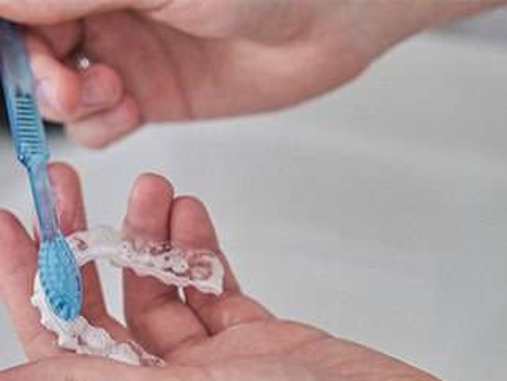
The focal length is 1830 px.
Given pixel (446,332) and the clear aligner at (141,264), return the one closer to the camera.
The clear aligner at (141,264).
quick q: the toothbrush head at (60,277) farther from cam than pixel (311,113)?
No.
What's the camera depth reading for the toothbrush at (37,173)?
24.4 inches.
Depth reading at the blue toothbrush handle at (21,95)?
25.6 inches.
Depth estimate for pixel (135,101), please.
28.7 inches.
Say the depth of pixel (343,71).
28.7 inches.
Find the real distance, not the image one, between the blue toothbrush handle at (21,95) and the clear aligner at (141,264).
2.9 inches.
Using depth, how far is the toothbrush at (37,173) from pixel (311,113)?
9.7 inches.
